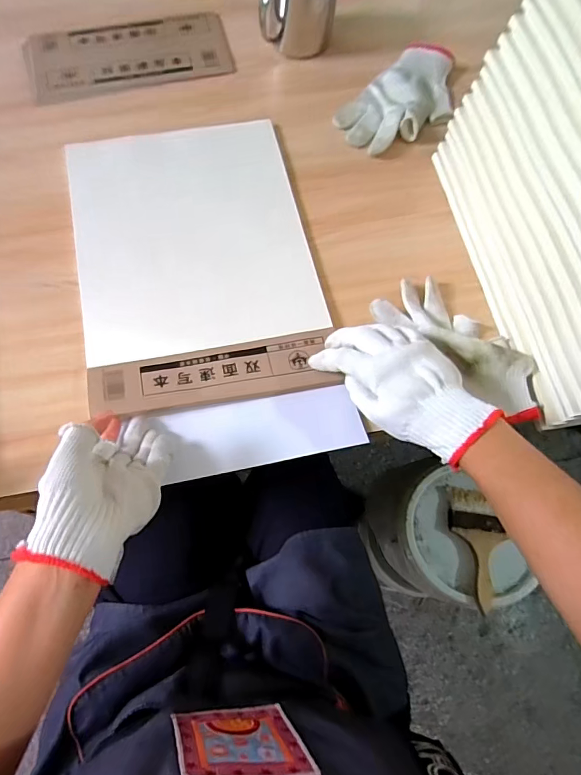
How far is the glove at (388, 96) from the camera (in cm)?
56.7
